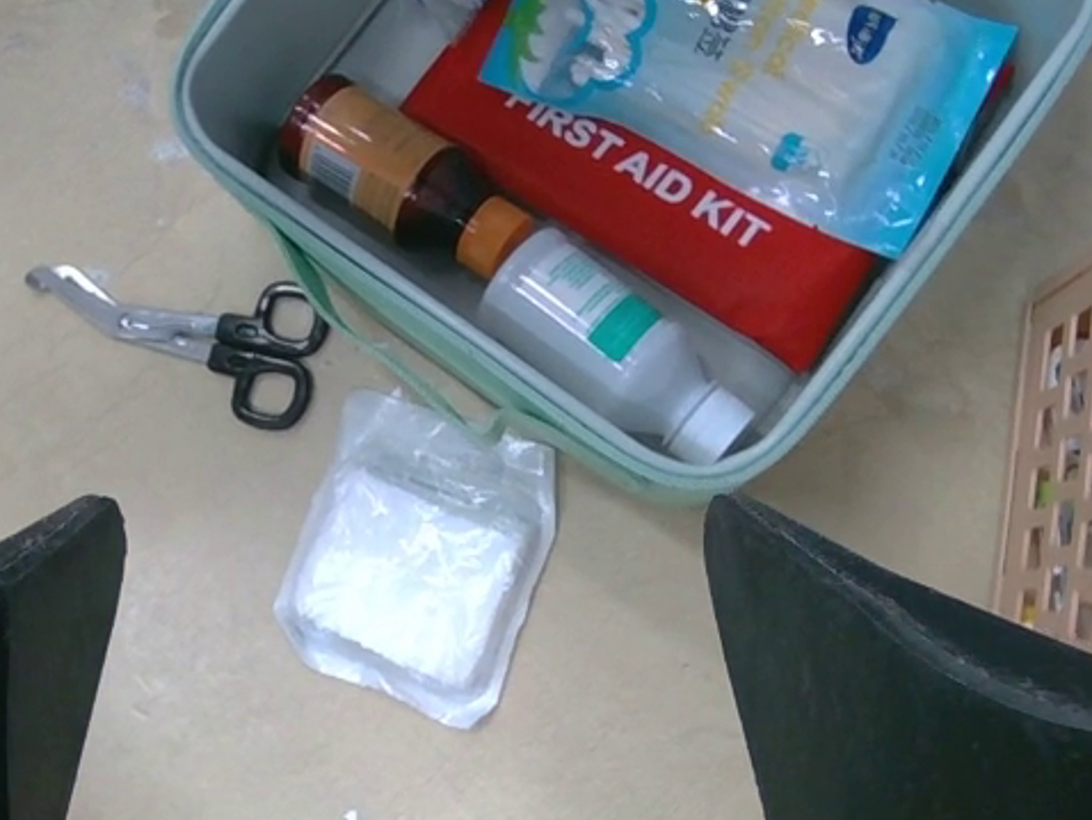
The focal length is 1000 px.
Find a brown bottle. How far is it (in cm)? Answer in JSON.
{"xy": [352, 145], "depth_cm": 37.1}
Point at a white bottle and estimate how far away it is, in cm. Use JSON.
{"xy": [563, 309], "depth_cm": 34.4}
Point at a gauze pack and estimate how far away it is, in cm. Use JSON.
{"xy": [805, 81], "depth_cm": 35.5}
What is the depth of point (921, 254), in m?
0.294
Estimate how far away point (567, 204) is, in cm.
38.2
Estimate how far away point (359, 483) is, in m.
0.389
